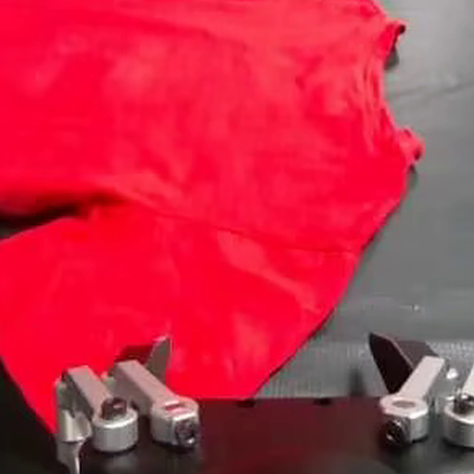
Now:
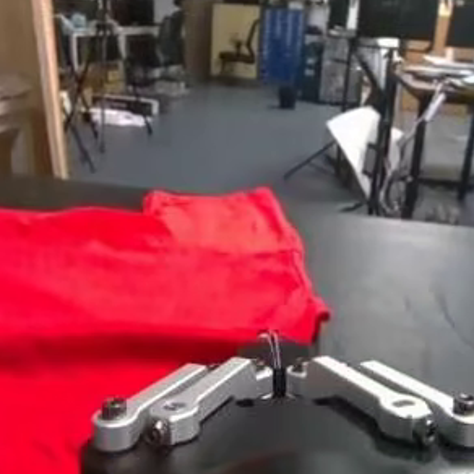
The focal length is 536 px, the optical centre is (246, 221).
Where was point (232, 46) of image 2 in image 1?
out of view
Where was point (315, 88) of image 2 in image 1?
out of view
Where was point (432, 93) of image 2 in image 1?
out of view
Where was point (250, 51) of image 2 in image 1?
out of view
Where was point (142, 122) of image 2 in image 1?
out of view
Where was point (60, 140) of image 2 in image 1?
out of view
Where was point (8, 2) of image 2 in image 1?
out of view
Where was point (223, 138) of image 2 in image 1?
out of view
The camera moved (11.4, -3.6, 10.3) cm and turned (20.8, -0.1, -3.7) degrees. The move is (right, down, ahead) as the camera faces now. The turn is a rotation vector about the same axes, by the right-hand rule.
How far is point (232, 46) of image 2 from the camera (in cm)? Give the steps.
Match in image 1: out of view, so can't triangulate
Estimated depth ≈ 714.2 cm
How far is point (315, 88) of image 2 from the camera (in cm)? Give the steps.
Match in image 1: out of view, so can't triangulate
Estimated depth ≈ 634.4 cm
